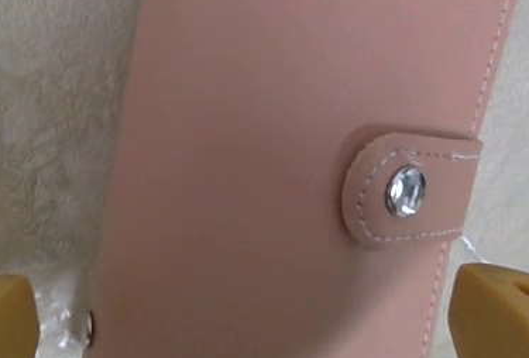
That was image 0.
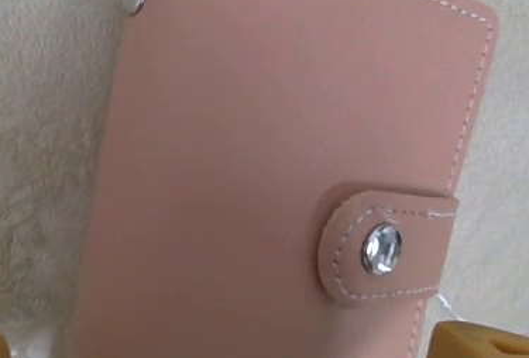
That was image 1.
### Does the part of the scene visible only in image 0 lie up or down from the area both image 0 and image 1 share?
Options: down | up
down

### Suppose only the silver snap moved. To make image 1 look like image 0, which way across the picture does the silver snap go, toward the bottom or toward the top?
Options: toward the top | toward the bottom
toward the top

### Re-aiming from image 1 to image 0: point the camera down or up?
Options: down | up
down

